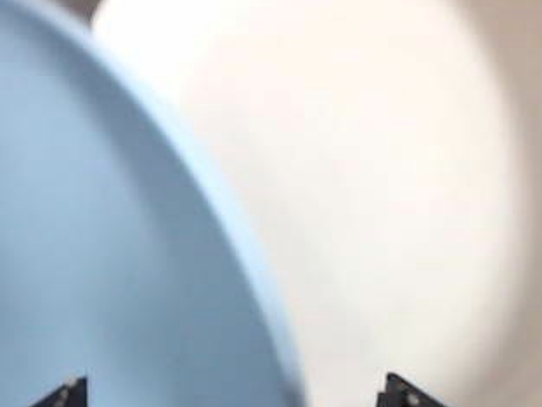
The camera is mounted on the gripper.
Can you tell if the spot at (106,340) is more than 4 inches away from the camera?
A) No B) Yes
B
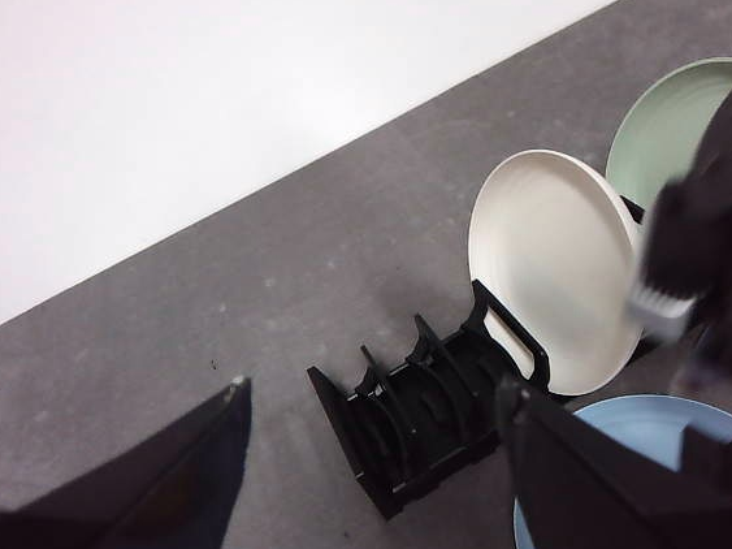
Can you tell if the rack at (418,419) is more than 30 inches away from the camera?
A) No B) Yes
A
